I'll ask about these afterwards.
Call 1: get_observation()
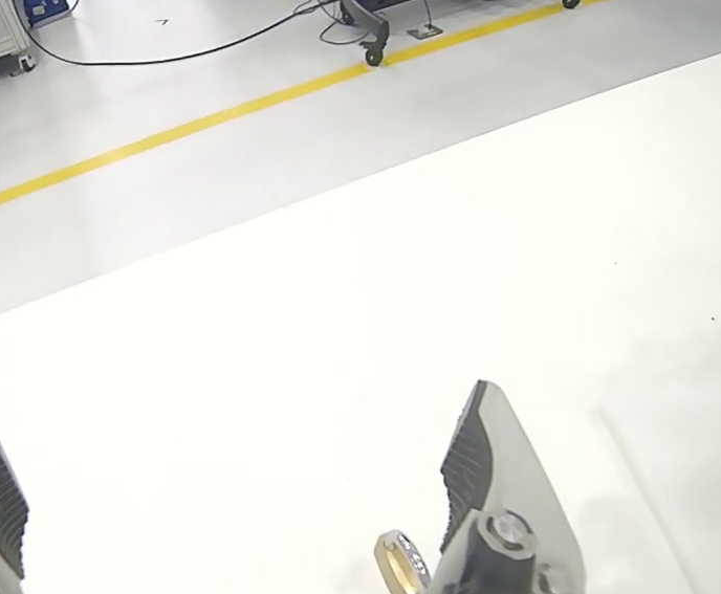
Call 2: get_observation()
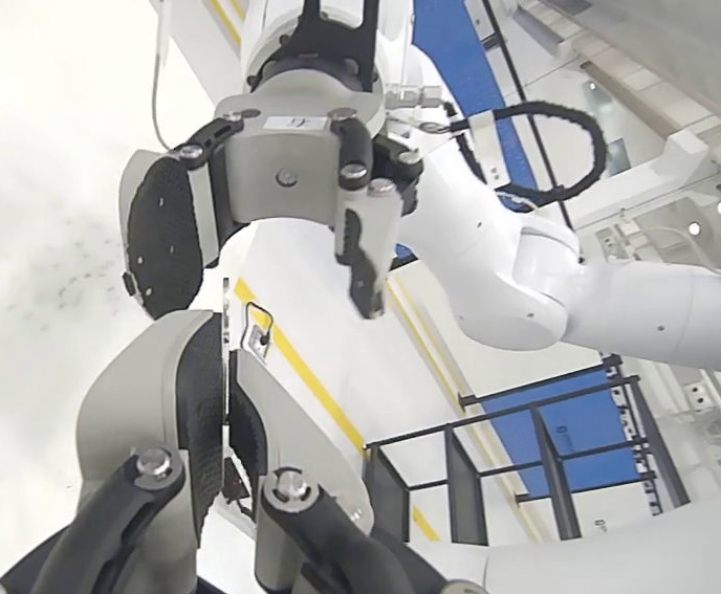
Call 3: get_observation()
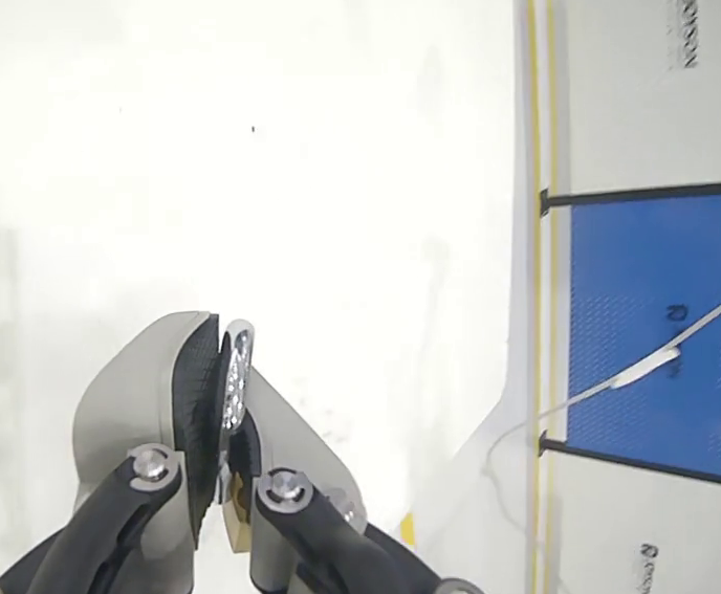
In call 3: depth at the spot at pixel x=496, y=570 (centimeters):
316.1
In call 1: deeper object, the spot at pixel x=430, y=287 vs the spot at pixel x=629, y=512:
spot at pixel x=430, y=287
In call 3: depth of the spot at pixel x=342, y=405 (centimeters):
32.4
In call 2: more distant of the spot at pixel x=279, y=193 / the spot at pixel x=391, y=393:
spot at pixel x=391, y=393
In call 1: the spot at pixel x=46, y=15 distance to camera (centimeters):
320.9
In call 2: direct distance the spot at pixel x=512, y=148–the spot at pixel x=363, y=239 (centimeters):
329.3
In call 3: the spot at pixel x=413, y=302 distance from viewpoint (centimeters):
39.8
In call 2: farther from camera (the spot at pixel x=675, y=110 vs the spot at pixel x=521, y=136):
spot at pixel x=675, y=110
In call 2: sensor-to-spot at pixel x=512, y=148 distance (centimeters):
326.4
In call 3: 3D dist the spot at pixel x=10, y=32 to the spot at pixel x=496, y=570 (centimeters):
362.7
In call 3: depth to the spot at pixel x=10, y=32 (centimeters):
14.4
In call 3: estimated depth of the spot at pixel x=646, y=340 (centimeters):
297.3
